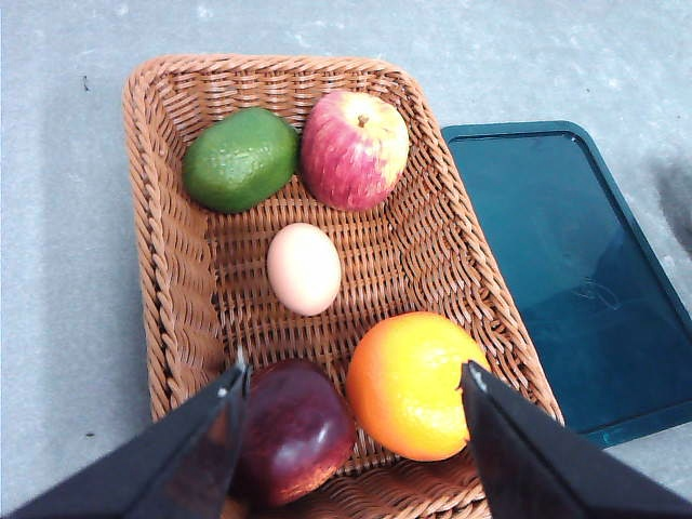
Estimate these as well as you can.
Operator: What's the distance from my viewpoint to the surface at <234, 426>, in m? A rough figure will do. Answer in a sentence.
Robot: The surface at <234, 426> sits 0.11 metres from the camera.
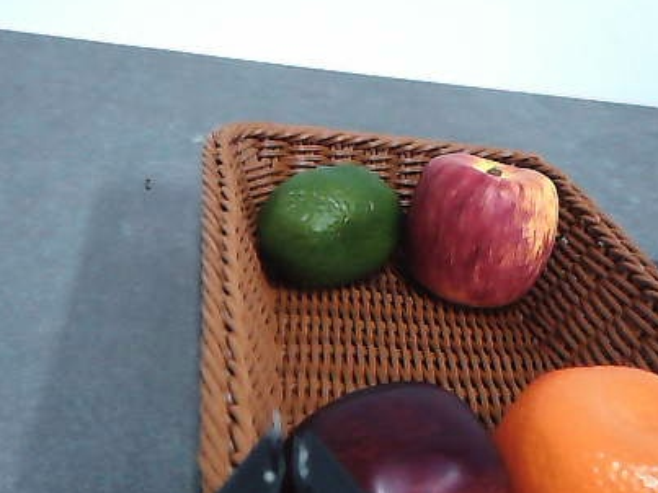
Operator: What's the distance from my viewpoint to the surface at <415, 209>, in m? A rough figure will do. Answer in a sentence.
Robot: The surface at <415, 209> sits 0.36 metres from the camera.
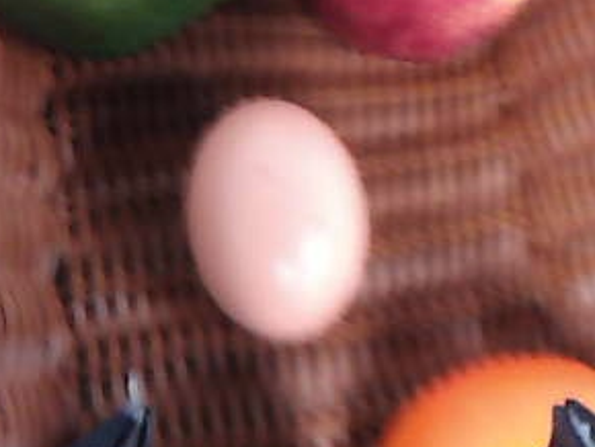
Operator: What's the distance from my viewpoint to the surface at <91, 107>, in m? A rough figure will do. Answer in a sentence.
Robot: The surface at <91, 107> sits 0.26 metres from the camera.
